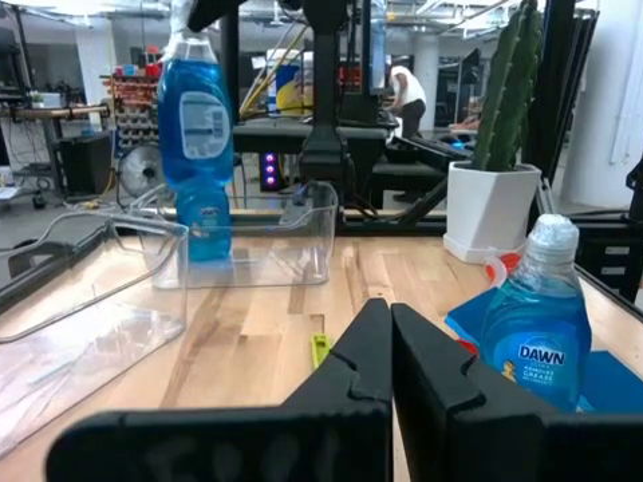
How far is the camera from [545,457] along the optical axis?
0.04 metres

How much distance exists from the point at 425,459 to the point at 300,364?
1.169ft

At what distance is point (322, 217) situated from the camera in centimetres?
58.6

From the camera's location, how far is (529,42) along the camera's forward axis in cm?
55.4

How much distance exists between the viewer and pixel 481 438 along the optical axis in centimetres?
5.0

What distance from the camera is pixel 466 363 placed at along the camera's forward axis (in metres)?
0.07

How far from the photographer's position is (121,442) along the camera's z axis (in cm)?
3.7

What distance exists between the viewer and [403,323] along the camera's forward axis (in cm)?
9.0

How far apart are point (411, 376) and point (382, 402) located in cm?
2.1

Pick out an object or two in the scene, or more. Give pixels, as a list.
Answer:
- bottle [537,328]

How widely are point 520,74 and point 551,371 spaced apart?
444mm

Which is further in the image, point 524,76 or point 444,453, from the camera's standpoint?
point 524,76

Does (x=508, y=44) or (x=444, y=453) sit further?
(x=508, y=44)

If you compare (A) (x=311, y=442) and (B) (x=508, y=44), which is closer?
(A) (x=311, y=442)

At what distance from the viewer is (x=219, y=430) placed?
36 mm

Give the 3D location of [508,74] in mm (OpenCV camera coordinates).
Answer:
(254, -227, 571)

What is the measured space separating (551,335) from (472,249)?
382mm

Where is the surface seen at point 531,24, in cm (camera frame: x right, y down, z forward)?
(27.4, -28.3, 54.6)
